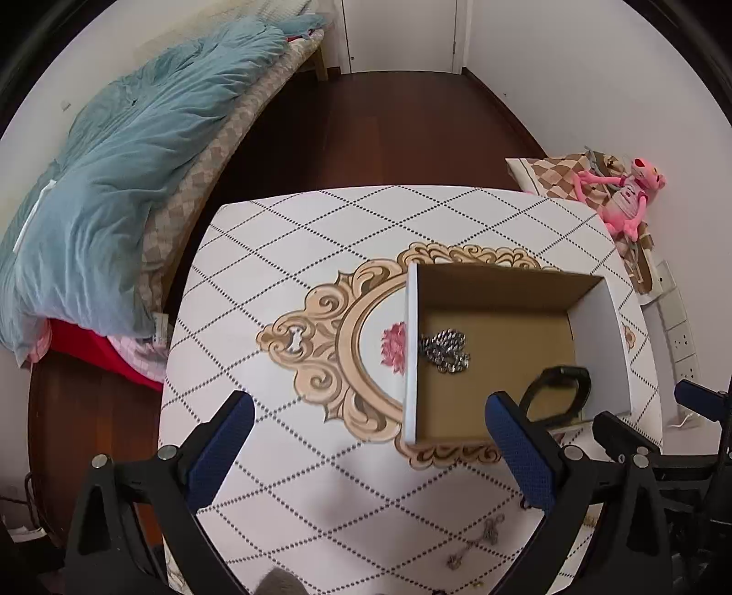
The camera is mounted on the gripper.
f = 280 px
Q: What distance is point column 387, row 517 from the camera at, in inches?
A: 7.1 in
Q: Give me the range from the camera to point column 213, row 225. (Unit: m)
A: 0.322 m
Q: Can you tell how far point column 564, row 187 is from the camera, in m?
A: 0.608 m
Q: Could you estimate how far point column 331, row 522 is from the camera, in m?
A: 0.180 m
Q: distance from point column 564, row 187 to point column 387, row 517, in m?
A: 0.874 m
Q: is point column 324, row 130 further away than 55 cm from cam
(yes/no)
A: yes
